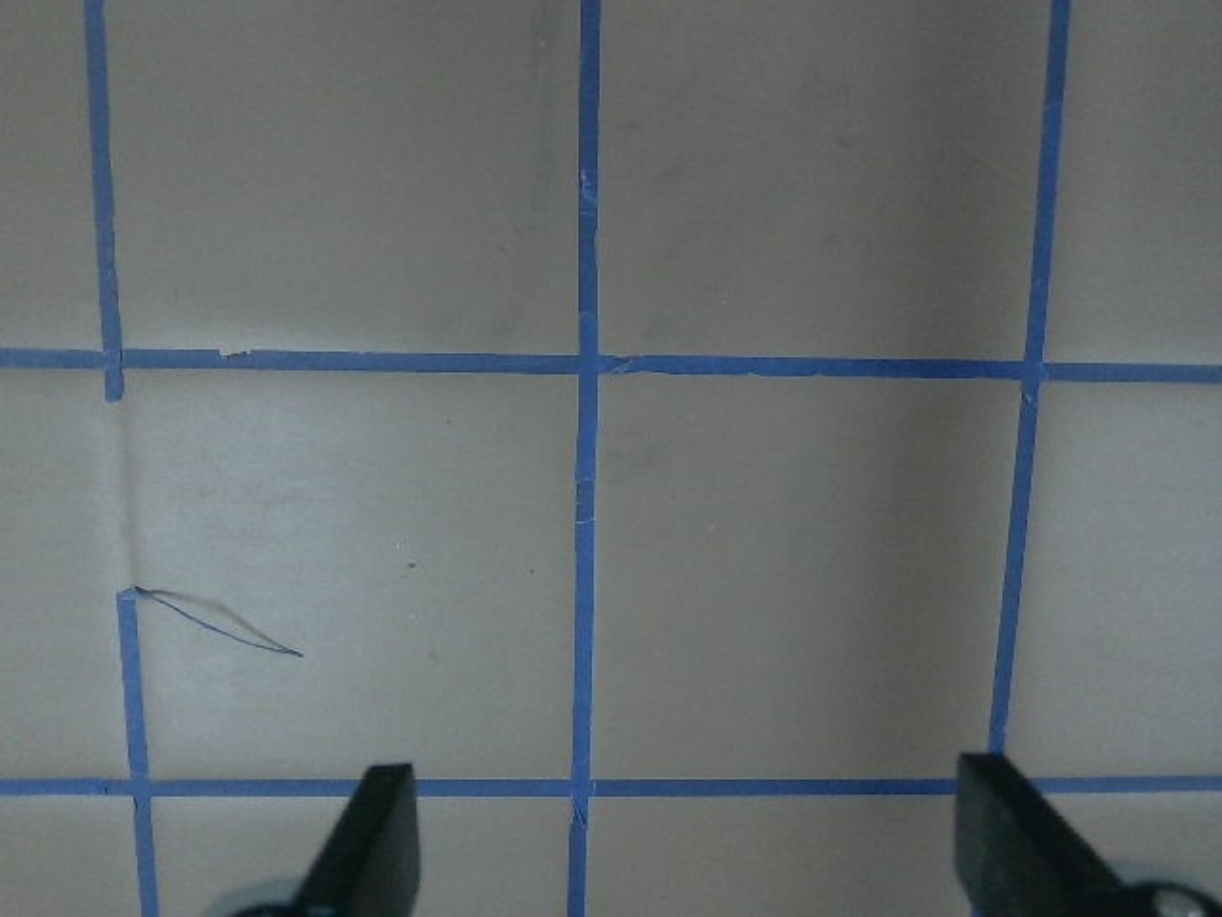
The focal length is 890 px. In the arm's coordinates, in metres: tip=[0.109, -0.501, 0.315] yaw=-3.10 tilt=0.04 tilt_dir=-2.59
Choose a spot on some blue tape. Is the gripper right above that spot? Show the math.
Blue tape: pixel (107, 297)
Spot straight below the gripper: (618, 512)
Offset right in the picture ≈ -0.258 m
Offset up in the picture ≈ 0.120 m
Picture right, in the arm's axes = (cos(yaw), sin(yaw)) = (cos(-3.10), sin(-3.10)) = (-0.999, -0.042)
Picture up, in the arm's axes = (-sin(yaw), cos(yaw)) = (0.042, -0.999)
Move = offset right × picture right + offset up × picture up = -0.258 × (-0.999, -0.042) + 0.120 × (0.042, -0.999) = (0.263, -0.109) m
Target = tip + move = (0.109, -0.501) + (0.263, -0.109) = (0.372, -0.610) m
Distance to move = √(0.263² + (-0.109)²) = 0.285 m
Lined up (within 0.02 m)? 0.285 ≥ 0.02, so no
